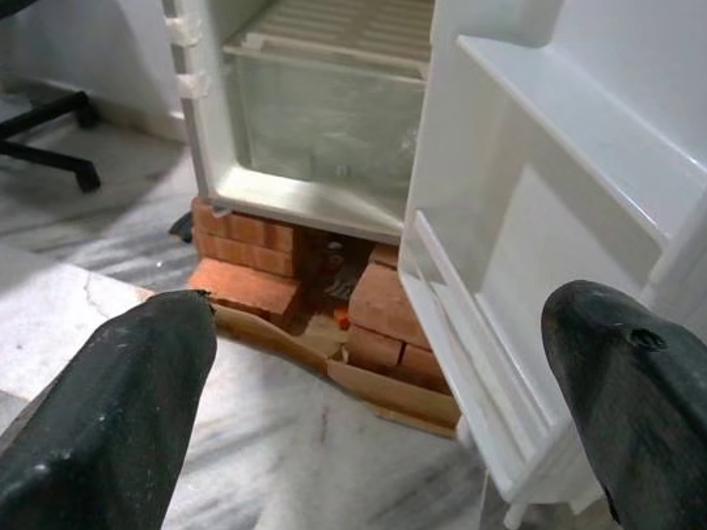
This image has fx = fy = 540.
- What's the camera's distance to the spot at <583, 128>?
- 38.2 cm.
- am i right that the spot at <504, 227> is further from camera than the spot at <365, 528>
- No.
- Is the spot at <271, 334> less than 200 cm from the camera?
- Yes.
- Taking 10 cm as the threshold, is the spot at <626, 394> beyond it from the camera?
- No.
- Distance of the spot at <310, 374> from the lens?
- 93.7 cm.
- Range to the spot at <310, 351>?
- 92.3 cm.
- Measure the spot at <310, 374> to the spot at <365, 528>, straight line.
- 27.2 cm.
